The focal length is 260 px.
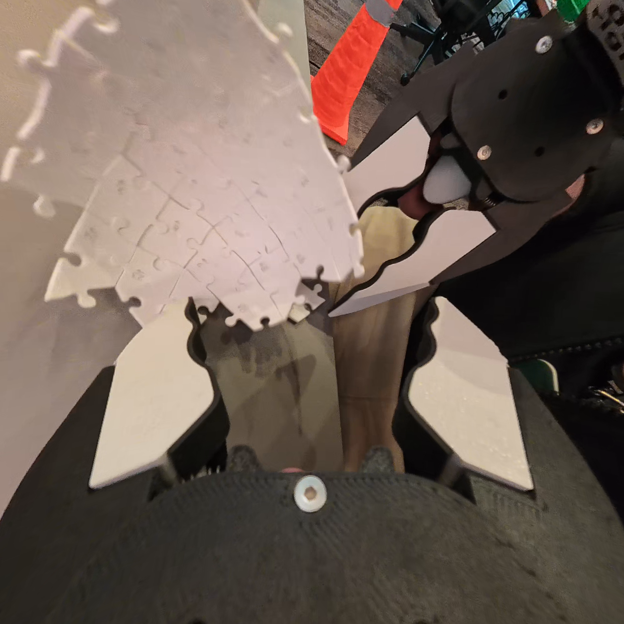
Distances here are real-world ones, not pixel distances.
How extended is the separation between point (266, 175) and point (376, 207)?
183 mm

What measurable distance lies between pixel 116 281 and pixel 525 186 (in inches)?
7.65

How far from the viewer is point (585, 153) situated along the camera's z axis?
0.12m

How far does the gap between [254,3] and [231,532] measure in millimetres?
357

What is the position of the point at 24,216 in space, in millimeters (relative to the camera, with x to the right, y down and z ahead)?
(-126, -42, 115)

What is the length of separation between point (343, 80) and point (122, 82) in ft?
4.78

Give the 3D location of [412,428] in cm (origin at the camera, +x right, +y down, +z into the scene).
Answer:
(2.6, 3.0, 6.7)

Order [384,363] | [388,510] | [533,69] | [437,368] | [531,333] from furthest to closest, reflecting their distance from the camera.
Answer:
[384,363] → [531,333] → [533,69] → [437,368] → [388,510]

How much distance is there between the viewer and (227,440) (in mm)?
133

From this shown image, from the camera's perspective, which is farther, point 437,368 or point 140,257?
point 140,257

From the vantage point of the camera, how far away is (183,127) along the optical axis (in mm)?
104

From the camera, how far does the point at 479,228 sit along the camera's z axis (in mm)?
135

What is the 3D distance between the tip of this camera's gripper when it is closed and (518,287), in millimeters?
155

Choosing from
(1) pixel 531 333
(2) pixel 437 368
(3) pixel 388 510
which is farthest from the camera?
(1) pixel 531 333

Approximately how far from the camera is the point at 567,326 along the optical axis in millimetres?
157

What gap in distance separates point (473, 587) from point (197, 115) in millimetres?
150

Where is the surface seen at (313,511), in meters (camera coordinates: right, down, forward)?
(0.000, 0.037, 0.048)

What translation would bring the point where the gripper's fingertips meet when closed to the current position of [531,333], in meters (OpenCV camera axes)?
(0.141, 0.024, 0.026)

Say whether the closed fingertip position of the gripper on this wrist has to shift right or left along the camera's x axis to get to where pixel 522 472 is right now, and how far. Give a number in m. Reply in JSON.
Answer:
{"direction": "right", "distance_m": 0.045}

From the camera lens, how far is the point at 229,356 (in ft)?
0.47

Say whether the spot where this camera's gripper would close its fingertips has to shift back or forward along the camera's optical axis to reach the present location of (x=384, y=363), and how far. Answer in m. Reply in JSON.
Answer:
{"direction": "forward", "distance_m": 0.074}

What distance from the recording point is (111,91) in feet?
0.28

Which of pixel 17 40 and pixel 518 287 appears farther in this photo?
pixel 518 287

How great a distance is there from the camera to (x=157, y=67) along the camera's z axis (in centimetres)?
8.7

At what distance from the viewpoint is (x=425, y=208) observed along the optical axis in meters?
0.17

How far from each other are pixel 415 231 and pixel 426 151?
50mm

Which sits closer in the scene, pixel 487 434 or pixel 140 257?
pixel 487 434
